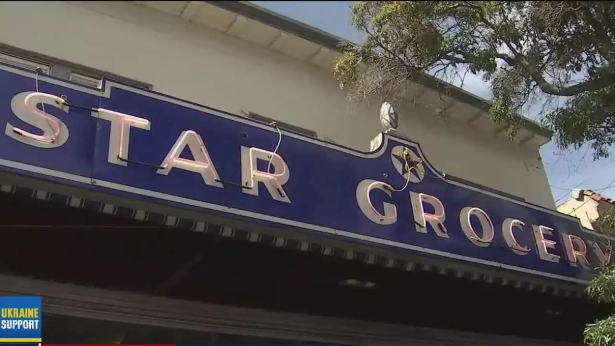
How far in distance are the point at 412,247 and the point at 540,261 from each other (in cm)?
228

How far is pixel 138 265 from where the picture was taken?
5938 mm

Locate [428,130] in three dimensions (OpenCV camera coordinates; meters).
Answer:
(2.36, -0.83, 11.93)

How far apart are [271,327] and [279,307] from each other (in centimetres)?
25

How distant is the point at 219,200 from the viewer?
18.1ft

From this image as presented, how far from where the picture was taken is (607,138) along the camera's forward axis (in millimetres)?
7246

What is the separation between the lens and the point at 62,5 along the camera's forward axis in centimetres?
823

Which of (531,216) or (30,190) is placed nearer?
(30,190)

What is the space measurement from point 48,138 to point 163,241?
137cm

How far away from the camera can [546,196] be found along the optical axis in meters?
13.6

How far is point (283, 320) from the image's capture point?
285 inches

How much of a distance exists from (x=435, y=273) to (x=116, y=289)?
3.39 m

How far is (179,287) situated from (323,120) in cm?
469

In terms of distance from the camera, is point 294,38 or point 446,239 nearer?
point 446,239

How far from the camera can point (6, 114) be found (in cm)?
482

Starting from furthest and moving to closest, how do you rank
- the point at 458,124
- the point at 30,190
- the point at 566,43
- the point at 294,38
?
the point at 458,124, the point at 294,38, the point at 566,43, the point at 30,190

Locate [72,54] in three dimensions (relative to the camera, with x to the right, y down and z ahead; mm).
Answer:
(-3102, -1562, 8094)

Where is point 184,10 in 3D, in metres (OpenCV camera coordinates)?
(-1.82, -2.42, 9.12)

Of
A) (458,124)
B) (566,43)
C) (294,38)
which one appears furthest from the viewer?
(458,124)

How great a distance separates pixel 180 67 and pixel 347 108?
311cm

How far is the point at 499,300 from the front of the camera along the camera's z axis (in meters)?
8.11

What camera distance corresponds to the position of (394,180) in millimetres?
7164

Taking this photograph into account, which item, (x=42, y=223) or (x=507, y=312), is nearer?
(x=42, y=223)
